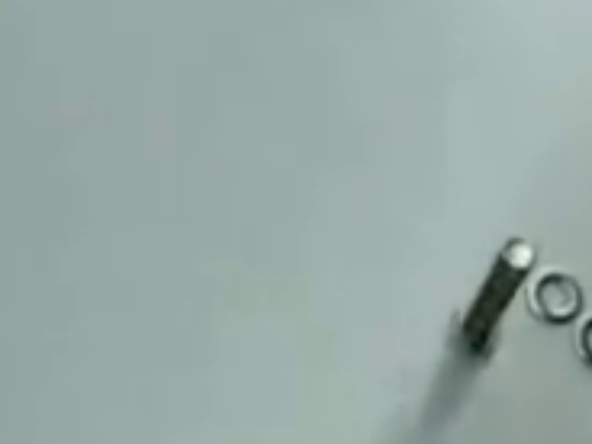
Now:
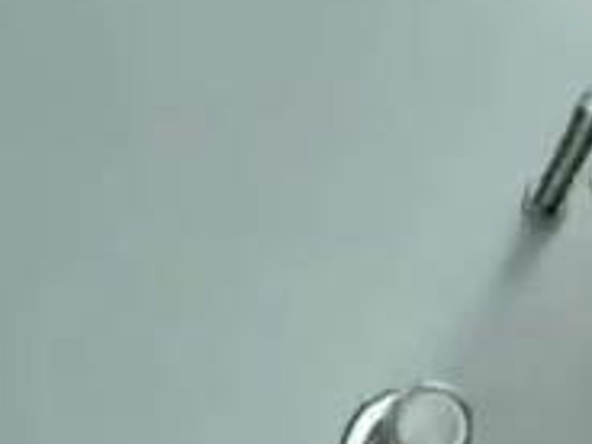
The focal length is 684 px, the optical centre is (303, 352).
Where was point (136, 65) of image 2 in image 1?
[49, 176]
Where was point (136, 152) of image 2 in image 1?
[48, 278]
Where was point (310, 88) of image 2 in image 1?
[226, 201]
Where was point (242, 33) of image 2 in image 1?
[157, 136]
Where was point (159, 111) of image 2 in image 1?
[71, 229]
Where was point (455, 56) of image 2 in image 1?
[384, 155]
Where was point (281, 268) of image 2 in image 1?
[195, 409]
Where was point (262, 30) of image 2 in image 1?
[178, 132]
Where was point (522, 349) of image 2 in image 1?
out of view
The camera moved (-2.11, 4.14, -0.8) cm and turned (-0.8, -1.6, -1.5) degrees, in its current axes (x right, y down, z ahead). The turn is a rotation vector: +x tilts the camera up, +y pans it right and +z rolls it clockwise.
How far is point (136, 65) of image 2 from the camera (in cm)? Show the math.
Match in image 1: (49, 176)
Lens distortion: too large to triangulate
Estimated depth ≈ 25.0 cm
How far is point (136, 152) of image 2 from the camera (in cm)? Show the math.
Match in image 1: (48, 278)
Lens distortion: too large to triangulate
Estimated depth ≈ 23.8 cm
